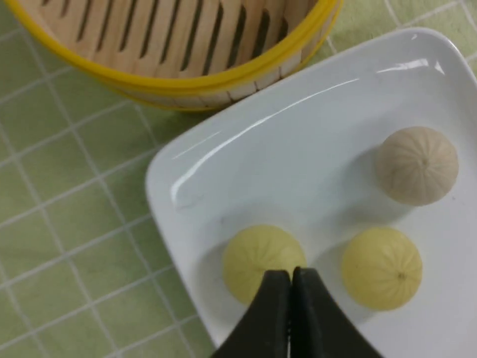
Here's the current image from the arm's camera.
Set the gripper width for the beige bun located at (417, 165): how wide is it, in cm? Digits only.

5.3

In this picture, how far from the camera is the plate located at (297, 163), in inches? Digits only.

12.6

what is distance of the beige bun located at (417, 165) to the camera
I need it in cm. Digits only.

27.8

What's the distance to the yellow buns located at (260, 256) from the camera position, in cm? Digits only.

28.4

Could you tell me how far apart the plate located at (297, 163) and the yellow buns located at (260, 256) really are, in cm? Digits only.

7.4

